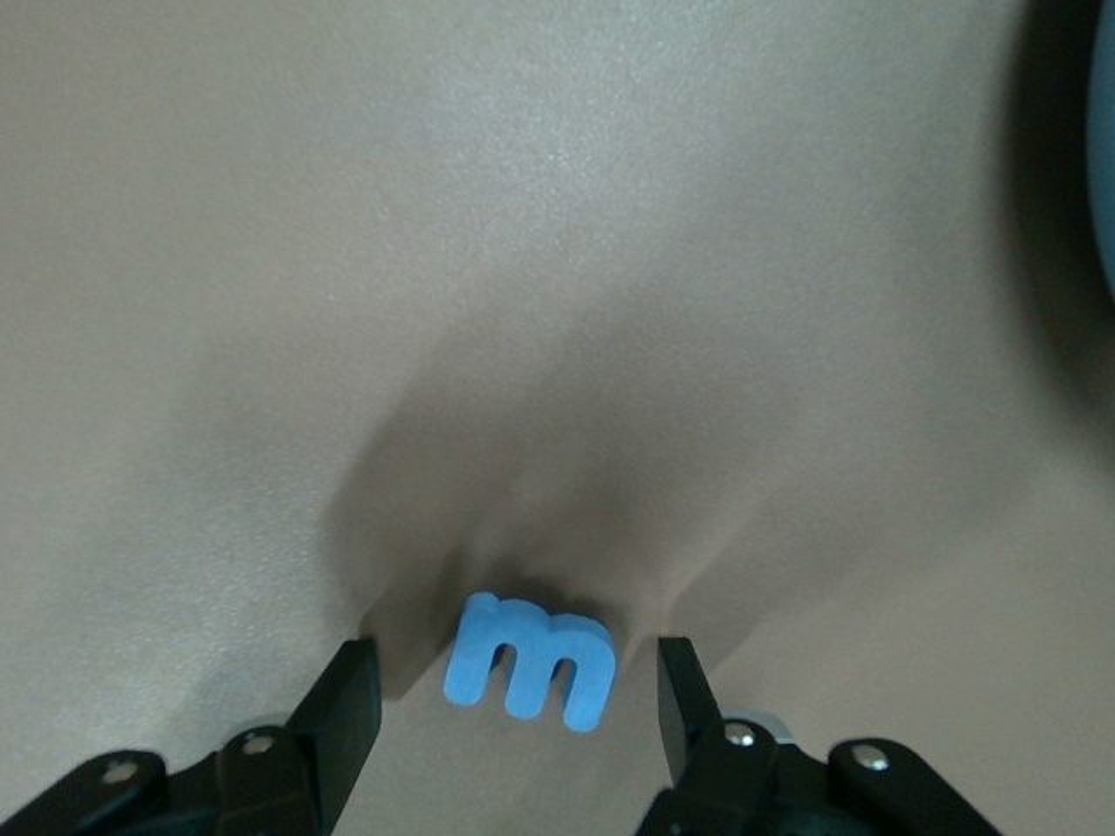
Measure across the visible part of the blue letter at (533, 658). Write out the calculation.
Real span ~ 2.5 cm
Opposite edges: (520, 718), (545, 610)
Span in pixels = sqrt((545 - 520)**2 + (718 - 610)**2) = 111 px
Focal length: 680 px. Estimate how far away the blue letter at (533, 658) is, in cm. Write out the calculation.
Depth = focal length * real span / span in pixels = 680 * 2.5 / 111 = 15.3 cm
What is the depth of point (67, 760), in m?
0.15
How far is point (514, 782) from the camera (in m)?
0.16
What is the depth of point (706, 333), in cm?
14.5
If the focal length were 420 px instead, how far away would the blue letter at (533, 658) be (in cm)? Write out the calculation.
Depth = focal length * real span / span in pixels = 420 * 2.5 / 111 = 9.5 cm
